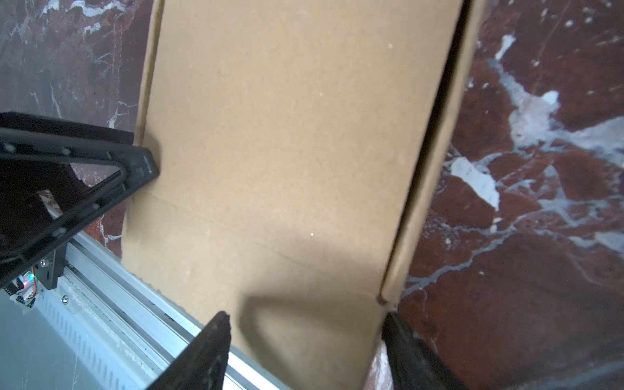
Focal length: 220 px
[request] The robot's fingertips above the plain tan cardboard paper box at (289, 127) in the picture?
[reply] No.
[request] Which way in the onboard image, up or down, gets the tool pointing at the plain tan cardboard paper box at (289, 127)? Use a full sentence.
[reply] In the wrist camera frame, the gripper points at the plain tan cardboard paper box by going up.
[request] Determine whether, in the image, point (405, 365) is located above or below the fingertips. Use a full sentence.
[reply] Point (405, 365) appears below the fingertips in the image.
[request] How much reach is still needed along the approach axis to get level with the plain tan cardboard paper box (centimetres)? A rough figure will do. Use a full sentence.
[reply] The approach-axis offset between the TCP and the plain tan cardboard paper box is 3 cm.
